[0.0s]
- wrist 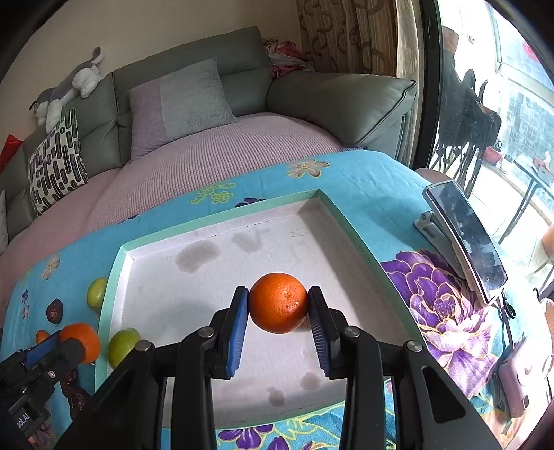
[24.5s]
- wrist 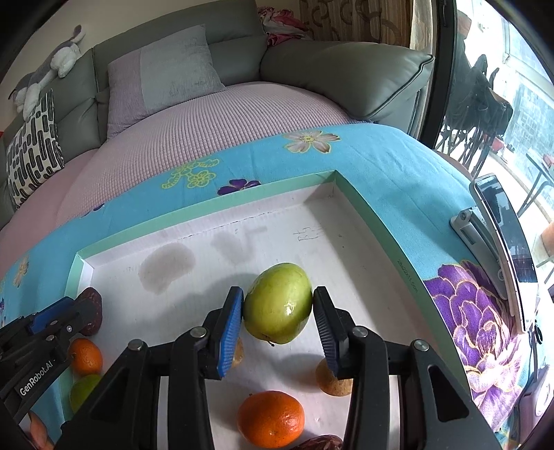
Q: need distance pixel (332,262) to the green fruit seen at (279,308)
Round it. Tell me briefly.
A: My estimate is 7 cm.
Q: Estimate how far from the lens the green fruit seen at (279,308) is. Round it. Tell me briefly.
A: The green fruit seen at (279,308) sits about 10 cm away.
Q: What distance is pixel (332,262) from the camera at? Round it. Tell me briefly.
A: That's 16 cm.
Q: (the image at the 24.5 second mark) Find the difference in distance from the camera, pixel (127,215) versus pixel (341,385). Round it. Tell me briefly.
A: 13 cm more distance.
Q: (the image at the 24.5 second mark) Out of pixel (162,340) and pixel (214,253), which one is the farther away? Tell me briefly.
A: Pixel (214,253), by depth.
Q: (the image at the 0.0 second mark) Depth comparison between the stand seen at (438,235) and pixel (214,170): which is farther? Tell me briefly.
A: Pixel (214,170) is further.
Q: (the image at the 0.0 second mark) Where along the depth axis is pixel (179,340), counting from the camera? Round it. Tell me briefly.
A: Maybe 18 cm.
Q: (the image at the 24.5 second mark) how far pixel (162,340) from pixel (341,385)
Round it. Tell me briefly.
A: Estimated: 13 cm.
